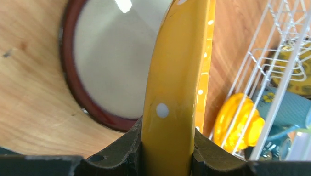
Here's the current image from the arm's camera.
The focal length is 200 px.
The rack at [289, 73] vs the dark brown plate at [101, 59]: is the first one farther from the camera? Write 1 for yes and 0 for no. 1
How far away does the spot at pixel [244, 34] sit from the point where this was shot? 40.3 centimeters
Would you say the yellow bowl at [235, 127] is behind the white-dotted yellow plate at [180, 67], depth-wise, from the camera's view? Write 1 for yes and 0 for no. 1
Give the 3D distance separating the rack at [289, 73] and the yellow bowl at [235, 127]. 12.2 centimeters
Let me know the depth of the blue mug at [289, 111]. 36.1 centimeters
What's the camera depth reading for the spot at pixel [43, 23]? 19.5 centimeters
